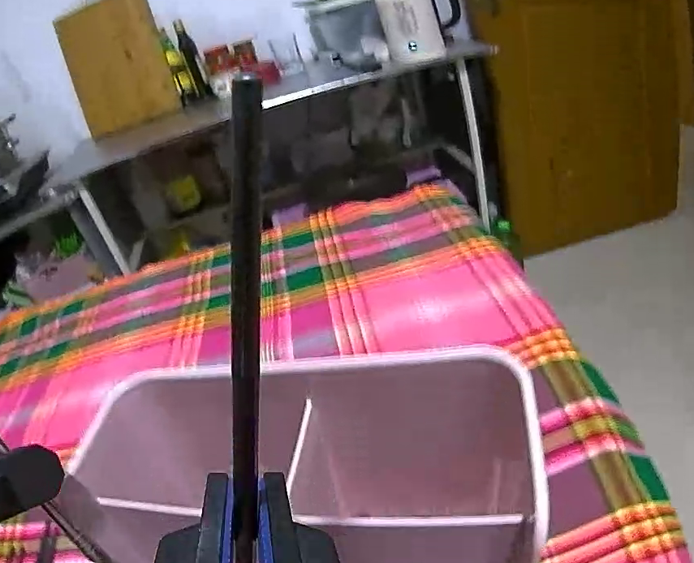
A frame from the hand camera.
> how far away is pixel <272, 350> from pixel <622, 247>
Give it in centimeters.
Around 159.8 cm
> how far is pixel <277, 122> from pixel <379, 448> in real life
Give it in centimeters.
Around 144.8 cm
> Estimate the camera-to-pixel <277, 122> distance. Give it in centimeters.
Around 149.2 cm
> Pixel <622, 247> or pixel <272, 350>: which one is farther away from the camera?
Pixel <622, 247>
